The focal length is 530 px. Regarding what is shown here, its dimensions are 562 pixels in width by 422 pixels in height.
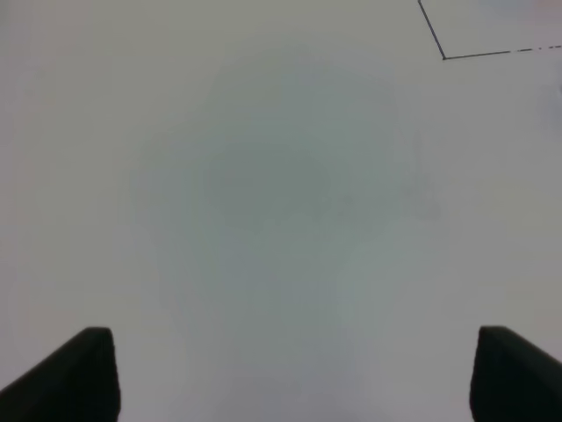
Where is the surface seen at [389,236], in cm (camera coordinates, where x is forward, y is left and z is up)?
(40.9, -8.0, -1.7)

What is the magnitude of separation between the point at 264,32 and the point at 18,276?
318 mm

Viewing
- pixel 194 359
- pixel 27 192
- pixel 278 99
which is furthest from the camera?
pixel 278 99

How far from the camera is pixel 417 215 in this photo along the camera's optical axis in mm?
421

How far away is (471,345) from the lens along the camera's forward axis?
365 mm

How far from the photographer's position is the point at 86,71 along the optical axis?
1.588 ft

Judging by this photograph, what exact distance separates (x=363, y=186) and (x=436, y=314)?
11.7 cm

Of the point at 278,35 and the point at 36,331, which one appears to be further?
the point at 278,35

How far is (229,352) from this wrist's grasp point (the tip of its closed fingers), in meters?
0.24

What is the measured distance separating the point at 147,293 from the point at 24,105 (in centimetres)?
21.4

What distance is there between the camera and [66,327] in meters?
0.35

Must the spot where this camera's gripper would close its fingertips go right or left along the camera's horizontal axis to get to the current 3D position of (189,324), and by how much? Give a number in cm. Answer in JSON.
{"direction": "left", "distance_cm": 6.9}

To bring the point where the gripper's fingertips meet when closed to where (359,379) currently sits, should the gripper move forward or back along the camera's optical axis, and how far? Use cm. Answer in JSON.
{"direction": "forward", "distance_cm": 22.5}

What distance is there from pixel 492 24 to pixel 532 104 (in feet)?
0.37

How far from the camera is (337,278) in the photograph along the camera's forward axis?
0.39 meters

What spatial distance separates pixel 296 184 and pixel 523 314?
193 mm

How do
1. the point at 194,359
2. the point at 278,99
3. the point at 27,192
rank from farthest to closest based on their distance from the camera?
the point at 278,99 → the point at 27,192 → the point at 194,359

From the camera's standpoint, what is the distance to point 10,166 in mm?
421

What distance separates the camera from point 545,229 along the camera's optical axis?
1.373 ft

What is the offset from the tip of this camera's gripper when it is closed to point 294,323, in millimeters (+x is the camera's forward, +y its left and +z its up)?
(243, -3, -45)

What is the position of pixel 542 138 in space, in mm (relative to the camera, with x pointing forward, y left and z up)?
(469, -223, 66)

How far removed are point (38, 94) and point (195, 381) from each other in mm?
290

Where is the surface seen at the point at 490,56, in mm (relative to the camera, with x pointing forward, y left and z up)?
(523, -199, 153)

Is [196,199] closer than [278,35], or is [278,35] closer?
[196,199]

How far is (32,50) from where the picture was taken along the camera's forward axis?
19.58 inches

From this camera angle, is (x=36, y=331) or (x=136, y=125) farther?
(x=136, y=125)

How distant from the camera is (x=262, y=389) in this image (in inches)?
13.43
